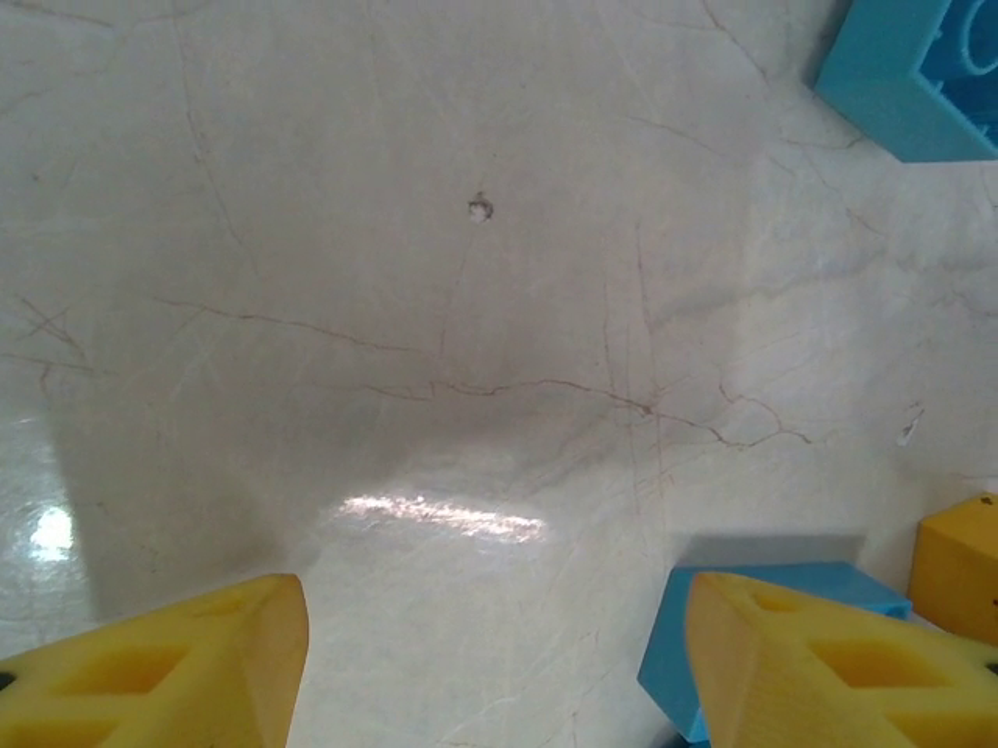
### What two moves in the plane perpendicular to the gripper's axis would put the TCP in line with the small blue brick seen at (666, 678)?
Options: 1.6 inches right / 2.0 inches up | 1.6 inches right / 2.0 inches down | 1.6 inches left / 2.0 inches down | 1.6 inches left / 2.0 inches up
1.6 inches right / 2.0 inches down

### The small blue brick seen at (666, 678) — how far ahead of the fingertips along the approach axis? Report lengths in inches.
1.1 inches

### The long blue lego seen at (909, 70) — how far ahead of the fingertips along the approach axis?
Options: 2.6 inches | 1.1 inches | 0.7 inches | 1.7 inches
1.7 inches

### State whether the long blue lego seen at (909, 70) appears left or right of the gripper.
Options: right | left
right

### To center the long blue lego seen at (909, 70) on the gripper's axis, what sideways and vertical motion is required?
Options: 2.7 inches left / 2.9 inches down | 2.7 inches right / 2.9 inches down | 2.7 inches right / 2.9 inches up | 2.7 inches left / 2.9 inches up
2.7 inches right / 2.9 inches up

